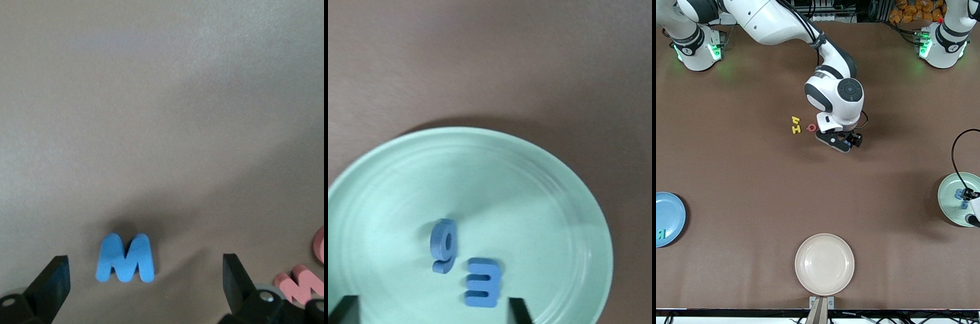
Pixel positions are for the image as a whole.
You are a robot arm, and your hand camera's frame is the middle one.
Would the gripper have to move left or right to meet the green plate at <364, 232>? I'm going with left.
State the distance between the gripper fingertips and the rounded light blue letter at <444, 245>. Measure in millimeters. 65mm away.
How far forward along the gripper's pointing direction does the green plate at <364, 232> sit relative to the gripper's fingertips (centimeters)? Close to 7.8cm.
